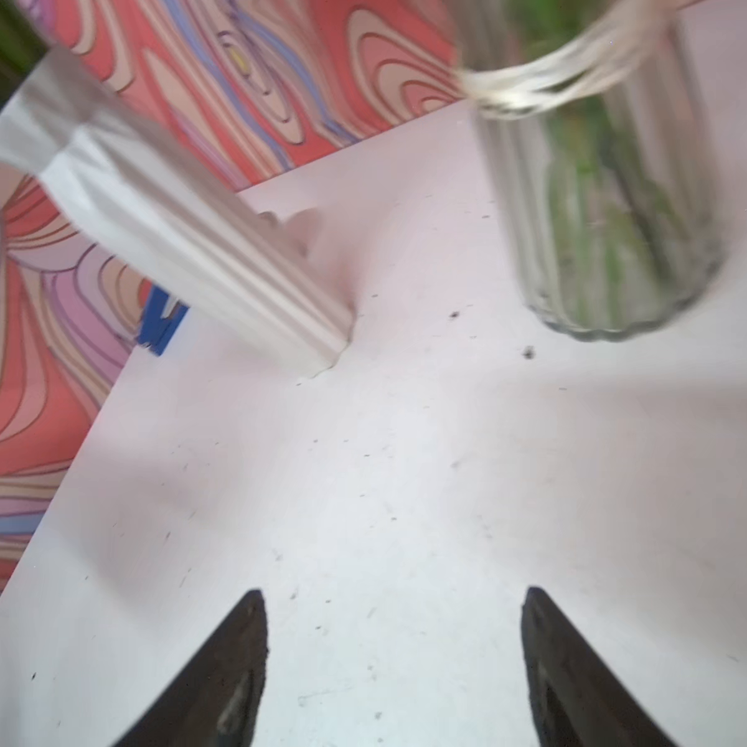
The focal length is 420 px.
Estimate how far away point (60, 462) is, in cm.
63.2
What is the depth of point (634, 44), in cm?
13.3
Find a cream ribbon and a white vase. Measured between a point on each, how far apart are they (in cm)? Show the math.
Cream ribbon: at (526, 89), depth: about 14.3 cm
White vase: at (137, 193), depth: about 24.4 cm
Gap across the image: about 19.6 cm
Depth gap = 24.4 - 14.3 = 10.1 cm
Distance = sqrt(gap across the image^2 + depth gap^2) = sqrt(19.6^2 + 10.1^2) = 22.0 cm
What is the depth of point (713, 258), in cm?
21.2
